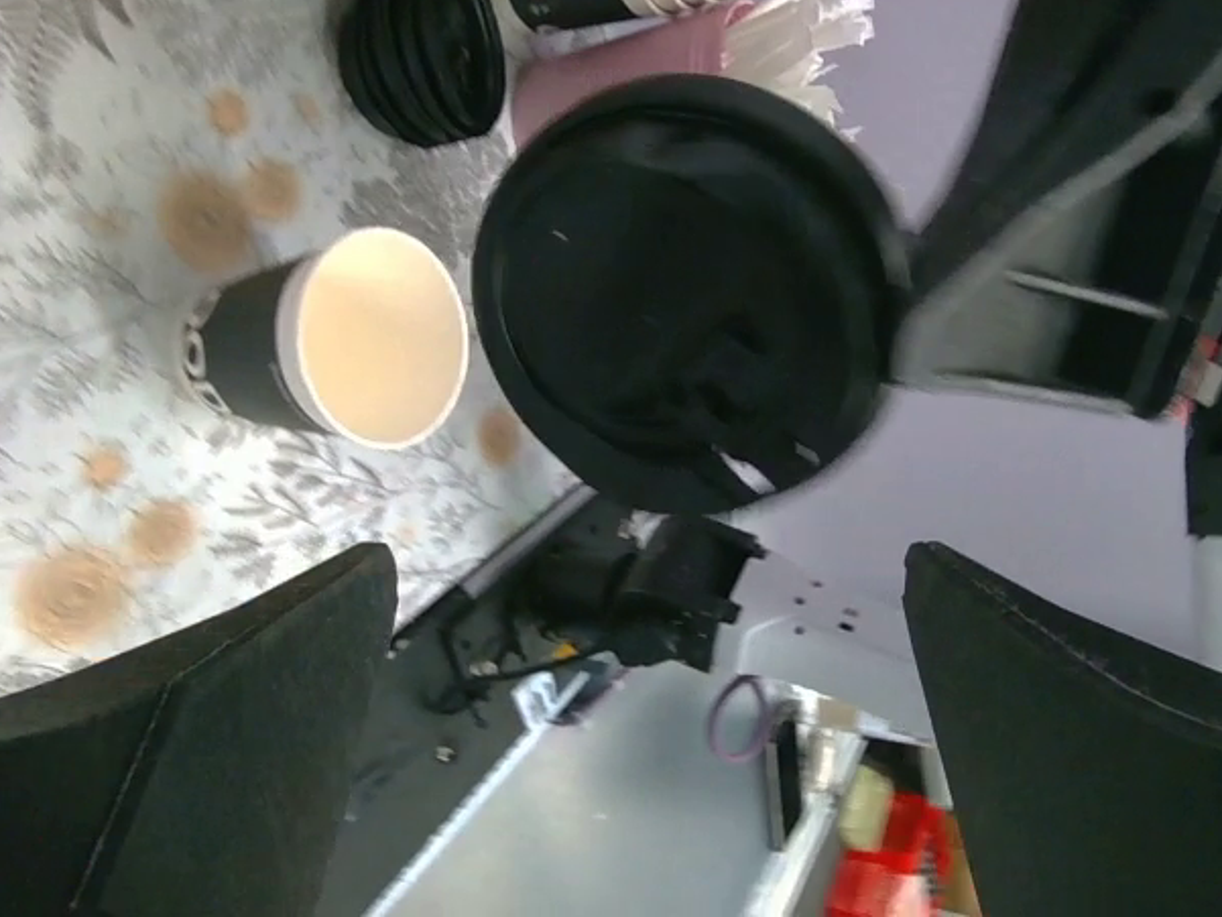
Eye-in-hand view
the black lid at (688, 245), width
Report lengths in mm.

80 mm

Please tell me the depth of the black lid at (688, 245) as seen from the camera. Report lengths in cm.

15.5 cm

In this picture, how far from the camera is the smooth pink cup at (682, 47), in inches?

20.3 in

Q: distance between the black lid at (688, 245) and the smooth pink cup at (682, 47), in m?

0.410 m

